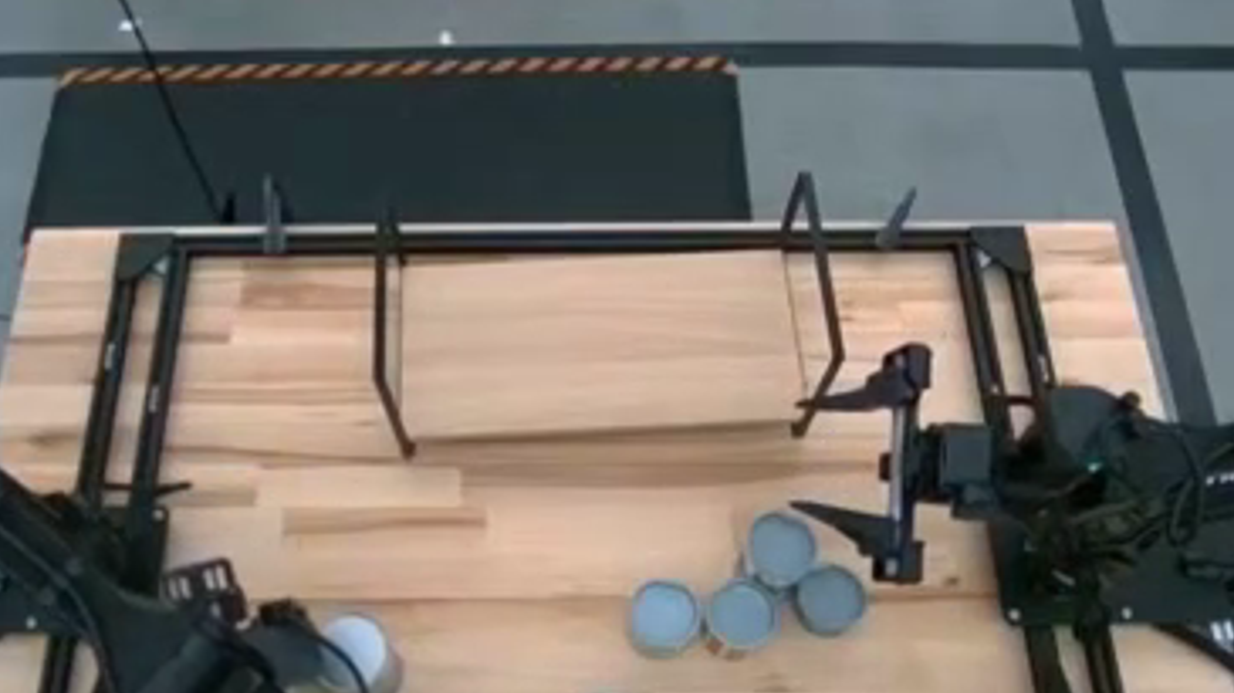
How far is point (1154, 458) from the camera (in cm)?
81.1
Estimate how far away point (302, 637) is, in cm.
84.8
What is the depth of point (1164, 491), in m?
0.800
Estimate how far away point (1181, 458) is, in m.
0.807
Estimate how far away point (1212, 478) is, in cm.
80.0
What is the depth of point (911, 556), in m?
0.785
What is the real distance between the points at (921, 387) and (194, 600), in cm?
58.9
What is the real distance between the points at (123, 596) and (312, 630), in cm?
20.1
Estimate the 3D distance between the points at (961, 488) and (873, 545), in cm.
8.8
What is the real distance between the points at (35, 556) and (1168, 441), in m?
0.798
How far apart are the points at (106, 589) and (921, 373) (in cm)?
58.5
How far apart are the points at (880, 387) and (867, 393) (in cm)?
1.1
